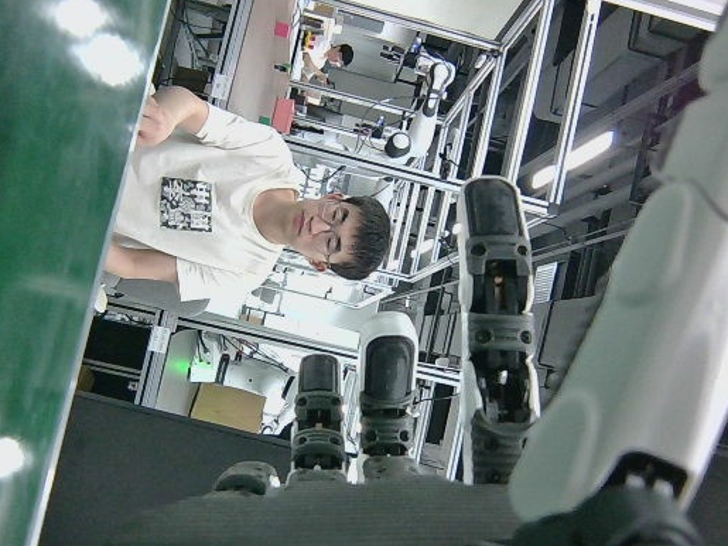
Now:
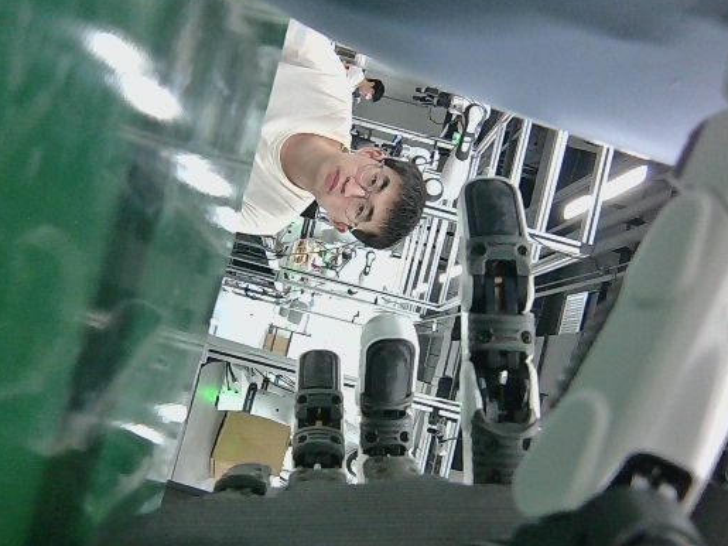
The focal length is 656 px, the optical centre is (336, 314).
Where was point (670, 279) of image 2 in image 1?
moved
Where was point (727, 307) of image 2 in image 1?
moved
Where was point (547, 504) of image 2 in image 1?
on the gripper
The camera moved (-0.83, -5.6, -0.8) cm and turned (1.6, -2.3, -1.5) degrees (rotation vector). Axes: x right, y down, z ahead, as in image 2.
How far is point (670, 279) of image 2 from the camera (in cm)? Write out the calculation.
In image 1: it moved, so can't triangulate
Depth ≈ 6.9 cm
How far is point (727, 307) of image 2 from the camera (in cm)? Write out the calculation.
In image 1: it moved, so can't triangulate
Depth ≈ 6.7 cm
